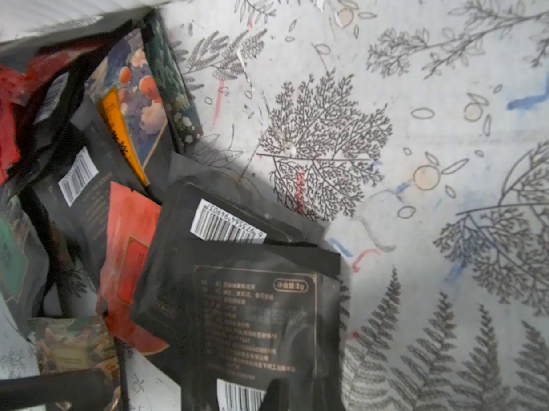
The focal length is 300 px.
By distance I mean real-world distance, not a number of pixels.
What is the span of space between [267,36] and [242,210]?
0.078 m

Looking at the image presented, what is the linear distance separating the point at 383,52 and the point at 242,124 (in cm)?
7.0

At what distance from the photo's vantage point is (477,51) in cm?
10.3

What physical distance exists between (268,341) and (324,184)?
2.68 inches

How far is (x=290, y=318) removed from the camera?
12.3 centimetres

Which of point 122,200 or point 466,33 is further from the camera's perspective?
point 122,200

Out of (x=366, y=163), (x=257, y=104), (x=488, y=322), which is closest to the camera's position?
(x=488, y=322)

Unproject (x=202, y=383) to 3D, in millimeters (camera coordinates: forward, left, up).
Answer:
(144, 34, -81)

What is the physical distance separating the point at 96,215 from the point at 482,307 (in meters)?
0.190

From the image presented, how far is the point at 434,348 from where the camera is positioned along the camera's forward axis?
10.2 centimetres

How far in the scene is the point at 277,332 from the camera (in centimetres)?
12.6

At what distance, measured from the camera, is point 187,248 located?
14.5 centimetres

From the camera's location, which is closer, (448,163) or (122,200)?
(448,163)

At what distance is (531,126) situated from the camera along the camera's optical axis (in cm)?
9.3

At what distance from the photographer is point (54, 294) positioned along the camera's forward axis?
0.200m

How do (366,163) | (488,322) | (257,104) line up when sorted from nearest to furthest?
1. (488,322)
2. (366,163)
3. (257,104)

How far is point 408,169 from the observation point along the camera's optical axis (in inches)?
4.36

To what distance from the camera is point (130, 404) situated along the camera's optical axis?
177 millimetres

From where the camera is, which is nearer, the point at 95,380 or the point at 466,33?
the point at 466,33

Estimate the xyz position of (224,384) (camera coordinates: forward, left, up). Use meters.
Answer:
(0.138, 0.023, -0.078)

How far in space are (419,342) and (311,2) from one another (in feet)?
0.459

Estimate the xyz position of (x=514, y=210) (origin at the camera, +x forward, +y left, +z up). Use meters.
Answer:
(0.093, -0.080, -0.002)

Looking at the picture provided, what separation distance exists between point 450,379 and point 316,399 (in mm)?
54
